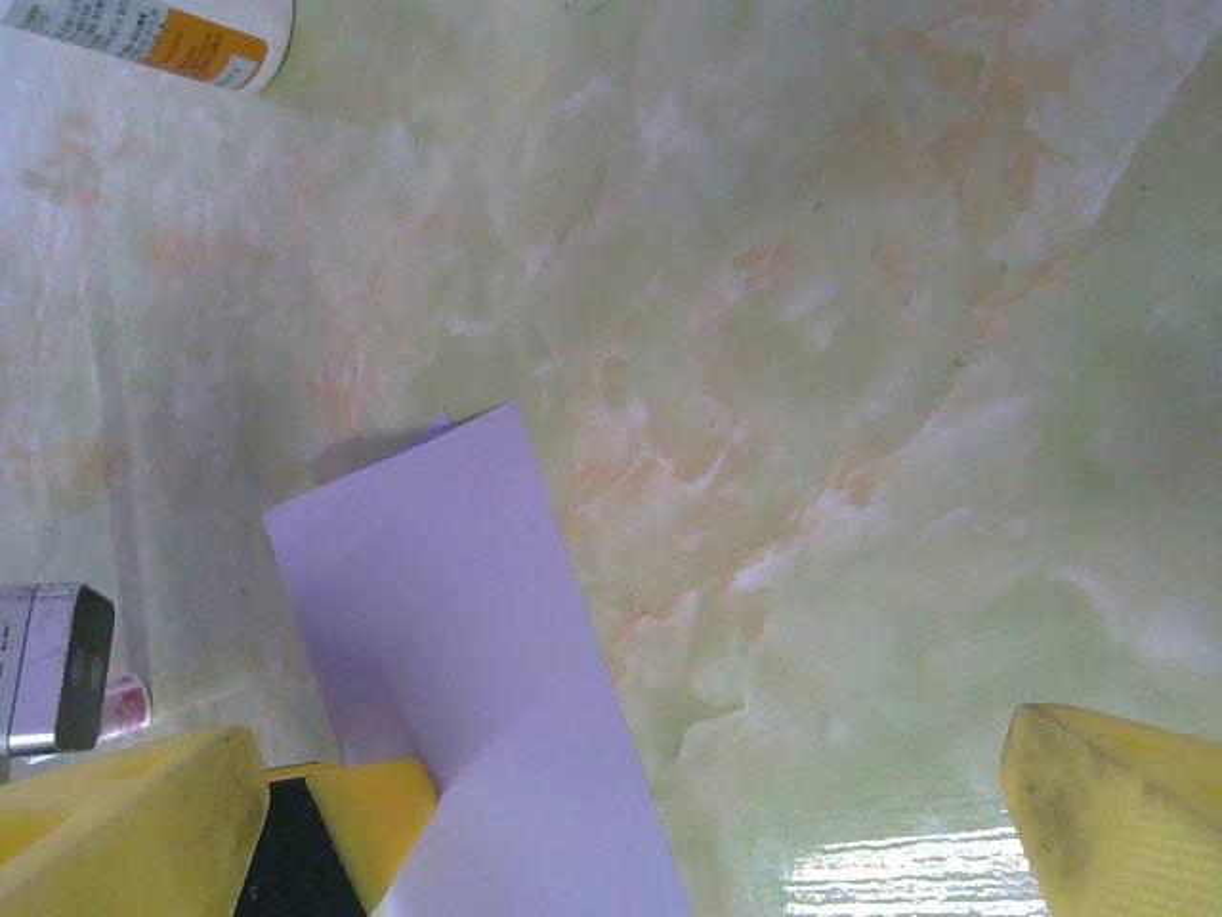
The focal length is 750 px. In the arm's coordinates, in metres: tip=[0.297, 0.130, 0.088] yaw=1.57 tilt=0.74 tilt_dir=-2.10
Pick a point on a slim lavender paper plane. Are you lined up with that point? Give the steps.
Slim lavender paper plane: pixel (434, 593)
Spot straight below the gripper: (859, 607)
Offset right in the image ~ -0.130 m
Offset up in the image ~ -0.014 m
Image right, in the arm's axes = (cos(yaw), sin(yaw)) = (cos(1.57), sin(1.57)) = (0.001, 1.000)
Image up, in the arm's axes = (-sin(yaw), cos(yaw)) = (-1.000, 0.001)
Move = offset right * image right + offset up * image up = -0.130 * (0.001, 1.000) + (-0.014) * (-1.000, 0.001) = (0.014, -0.130) m
New position = tip + move = (0.297, 0.130) + (0.014, -0.130) = (0.311, 0.000) m
Distance to move = sqrt(0.014**2 + (-0.130)**2) = 0.131 m
Lined up (within 0.02 m)? 0.131 >= 0.02, so no
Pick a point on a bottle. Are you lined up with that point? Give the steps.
Bottle: pixel (222, 42)
Spot straight below the gripper: (859, 607)
Offset right in the image ~ -0.194 m
Offset up in the image ~ 0.160 m
Image right, in the arm's axes = (cos(yaw), sin(yaw)) = (cos(1.57), sin(1.57)) = (0.001, 1.000)
Image up, in the arm's axes = (-sin(yaw), cos(yaw)) = (-1.000, 0.001)
Move = offset right * image right + offset up * image up = -0.194 * (0.001, 1.000) + 0.160 * (-1.000, 0.001) = (-0.160, -0.194) m
New position = tip + move = (0.297, 0.130) + (-0.160, -0.194) = (0.137, -0.064) m
Distance to move = sqrt((-0.160)**2 + (-0.194)**2) = 0.251 m
Lined up (within 0.02 m)? 0.251 >= 0.02, so no
